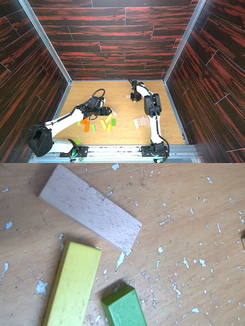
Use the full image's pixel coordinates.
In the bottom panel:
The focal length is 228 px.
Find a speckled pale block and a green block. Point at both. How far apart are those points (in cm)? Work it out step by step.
Speckled pale block: pixel (91, 207), depth ≈ 18.9 cm
Green block: pixel (128, 325), depth ≈ 20.1 cm
Difference in the image plane ≈ 10.1 cm
Depth difference = 20.1 - 18.9 = 1.2 cm
Straight-line distance = sqrt(difference in the image plane^2 + depth difference^2) = sqrt(10.1^2 + 1.2^2) = 10.2 cm
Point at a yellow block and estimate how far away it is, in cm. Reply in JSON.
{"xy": [69, 304], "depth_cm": 17.9}
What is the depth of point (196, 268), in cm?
25.7
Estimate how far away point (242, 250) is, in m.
0.293
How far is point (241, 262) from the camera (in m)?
0.291
